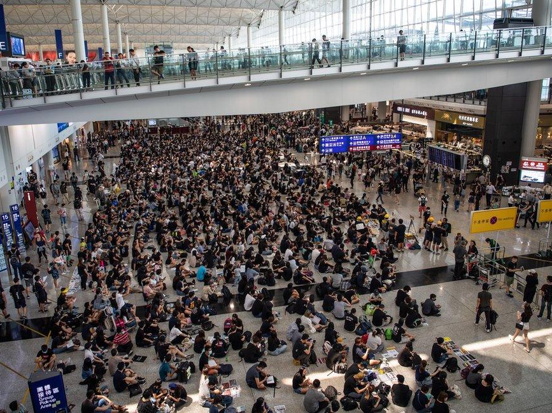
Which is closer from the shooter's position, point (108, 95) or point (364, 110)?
point (108, 95)

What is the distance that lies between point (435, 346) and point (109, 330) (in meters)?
8.04

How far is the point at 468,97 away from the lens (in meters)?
33.2

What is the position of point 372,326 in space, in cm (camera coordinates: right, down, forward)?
(245, 307, 1223)

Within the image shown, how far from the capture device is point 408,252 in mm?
17666

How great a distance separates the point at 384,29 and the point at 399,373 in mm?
34304

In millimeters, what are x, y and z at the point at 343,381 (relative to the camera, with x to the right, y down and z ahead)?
(1447, 3767, 10253)

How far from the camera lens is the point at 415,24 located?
1416 inches

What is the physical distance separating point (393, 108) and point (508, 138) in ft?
71.6

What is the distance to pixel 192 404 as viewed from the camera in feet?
31.6

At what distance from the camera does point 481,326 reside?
40.5ft

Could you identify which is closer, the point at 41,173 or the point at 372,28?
the point at 41,173

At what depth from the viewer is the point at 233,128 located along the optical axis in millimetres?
51614

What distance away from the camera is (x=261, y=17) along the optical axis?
64722mm

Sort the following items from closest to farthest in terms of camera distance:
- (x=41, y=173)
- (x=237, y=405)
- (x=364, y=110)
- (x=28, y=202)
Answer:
(x=237, y=405), (x=28, y=202), (x=41, y=173), (x=364, y=110)

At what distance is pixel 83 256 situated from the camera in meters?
15.5

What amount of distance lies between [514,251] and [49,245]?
18.0m

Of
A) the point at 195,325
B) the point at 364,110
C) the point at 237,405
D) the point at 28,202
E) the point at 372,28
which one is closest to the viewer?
the point at 237,405

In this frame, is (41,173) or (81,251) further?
(41,173)

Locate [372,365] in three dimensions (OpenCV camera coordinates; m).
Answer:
(2.10, 3.48, 10.47)

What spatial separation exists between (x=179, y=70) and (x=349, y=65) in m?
6.62

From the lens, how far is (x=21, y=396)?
9.91 metres

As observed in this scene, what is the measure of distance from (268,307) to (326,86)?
10.8 metres
